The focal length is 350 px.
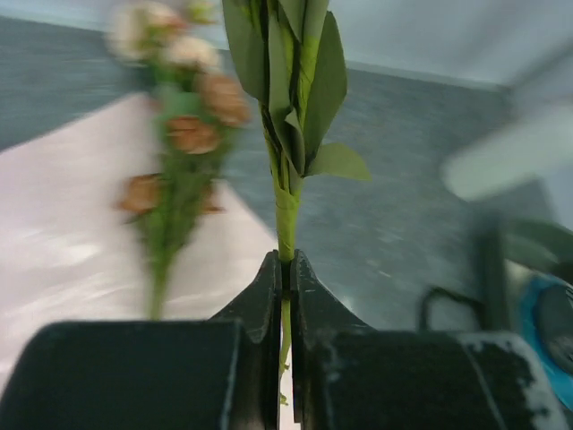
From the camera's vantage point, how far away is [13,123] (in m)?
0.360

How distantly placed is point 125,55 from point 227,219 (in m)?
0.238

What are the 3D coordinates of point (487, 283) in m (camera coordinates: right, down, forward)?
(0.321, 0.110, 0.570)

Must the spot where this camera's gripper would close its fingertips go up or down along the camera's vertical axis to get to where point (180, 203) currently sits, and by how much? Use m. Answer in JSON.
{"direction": "up", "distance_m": 0.032}

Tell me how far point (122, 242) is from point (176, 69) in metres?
0.205

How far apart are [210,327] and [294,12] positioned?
78 mm

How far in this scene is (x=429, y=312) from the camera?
1.691ft

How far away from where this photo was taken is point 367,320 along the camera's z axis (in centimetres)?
46.7

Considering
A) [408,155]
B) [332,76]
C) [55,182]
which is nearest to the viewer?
[332,76]

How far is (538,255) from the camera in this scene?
0.660 metres

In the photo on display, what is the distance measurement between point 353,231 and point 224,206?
0.188 meters

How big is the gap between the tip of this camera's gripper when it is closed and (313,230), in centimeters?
32.7

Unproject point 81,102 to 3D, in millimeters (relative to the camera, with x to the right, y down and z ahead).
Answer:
(-239, -130, 396)

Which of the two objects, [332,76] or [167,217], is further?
[167,217]

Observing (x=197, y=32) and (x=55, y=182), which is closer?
(x=55, y=182)

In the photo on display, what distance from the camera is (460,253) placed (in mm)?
581

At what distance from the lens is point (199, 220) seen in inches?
16.19

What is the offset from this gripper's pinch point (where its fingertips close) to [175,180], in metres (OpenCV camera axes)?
(-0.120, -0.056, 0.218)

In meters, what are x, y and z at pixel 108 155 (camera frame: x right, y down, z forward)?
(-0.204, -0.068, 0.388)

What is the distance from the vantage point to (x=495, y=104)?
2.535ft

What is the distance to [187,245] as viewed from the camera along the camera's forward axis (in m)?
0.396

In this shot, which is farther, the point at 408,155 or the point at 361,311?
the point at 408,155

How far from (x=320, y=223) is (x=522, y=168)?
312mm

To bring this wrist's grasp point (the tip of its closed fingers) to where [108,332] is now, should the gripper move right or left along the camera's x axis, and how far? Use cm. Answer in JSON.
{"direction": "left", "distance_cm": 1.6}

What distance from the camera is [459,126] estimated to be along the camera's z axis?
0.689 m

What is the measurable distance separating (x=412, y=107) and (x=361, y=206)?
0.823 feet

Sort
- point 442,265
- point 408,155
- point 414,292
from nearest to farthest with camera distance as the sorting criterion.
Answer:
point 414,292, point 442,265, point 408,155
